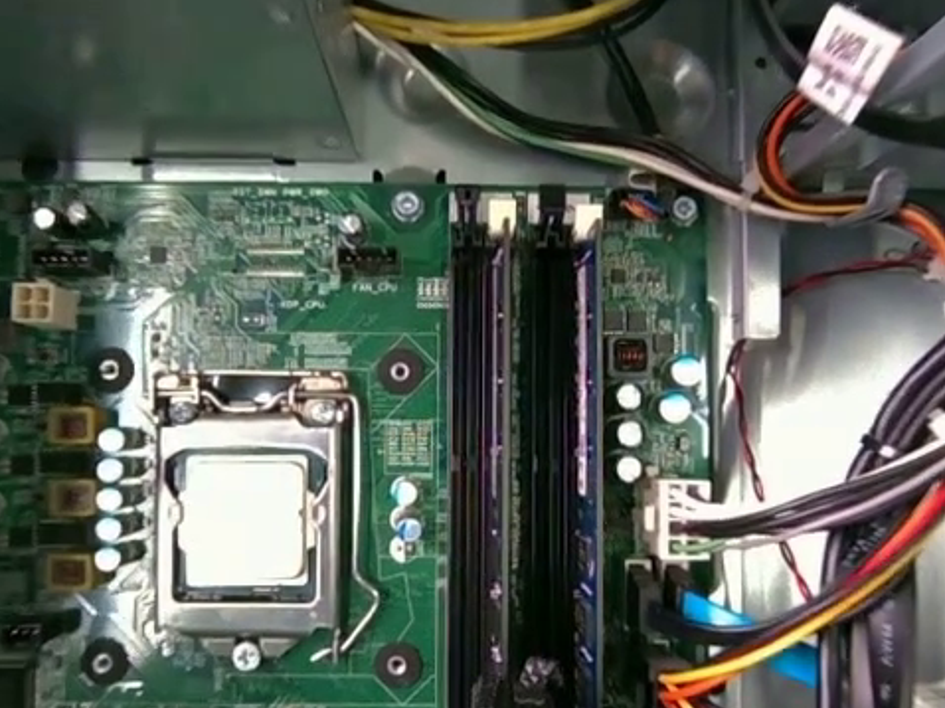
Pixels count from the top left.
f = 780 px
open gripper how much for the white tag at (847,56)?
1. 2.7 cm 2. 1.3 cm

2

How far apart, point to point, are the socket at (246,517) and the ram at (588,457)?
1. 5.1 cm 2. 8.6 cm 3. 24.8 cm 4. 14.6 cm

2

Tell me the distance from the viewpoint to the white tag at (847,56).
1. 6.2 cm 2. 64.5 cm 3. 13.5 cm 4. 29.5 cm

3

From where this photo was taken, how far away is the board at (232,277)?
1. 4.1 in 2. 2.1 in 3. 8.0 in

3

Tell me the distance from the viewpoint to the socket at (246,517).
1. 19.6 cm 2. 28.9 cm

1

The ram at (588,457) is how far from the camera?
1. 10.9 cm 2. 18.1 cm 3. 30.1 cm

2

